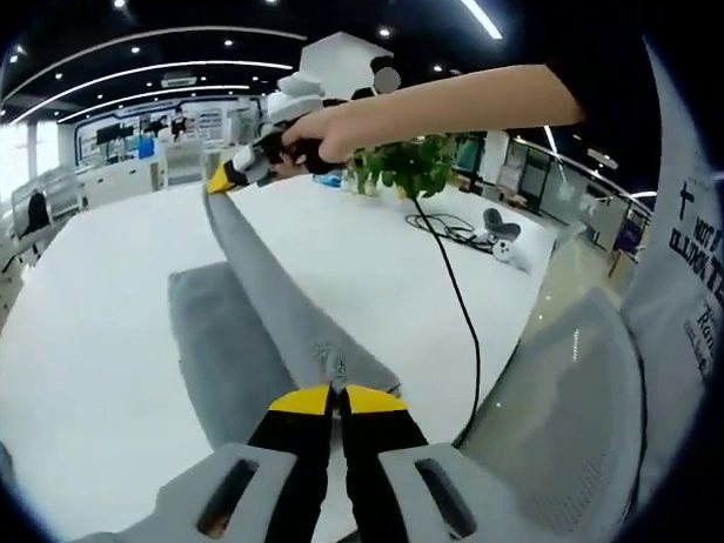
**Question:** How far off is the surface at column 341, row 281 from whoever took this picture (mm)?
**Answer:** around 415 millimeters

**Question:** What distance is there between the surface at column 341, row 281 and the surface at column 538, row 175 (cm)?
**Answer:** around 656.0 centimeters

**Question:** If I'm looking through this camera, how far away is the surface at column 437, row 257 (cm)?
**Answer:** around 56.7 centimeters

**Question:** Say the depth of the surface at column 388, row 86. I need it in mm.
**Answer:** around 1443 millimeters

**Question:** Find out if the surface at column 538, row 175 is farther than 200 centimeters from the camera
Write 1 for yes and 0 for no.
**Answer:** 1

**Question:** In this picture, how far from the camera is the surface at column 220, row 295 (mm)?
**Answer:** around 324 millimeters

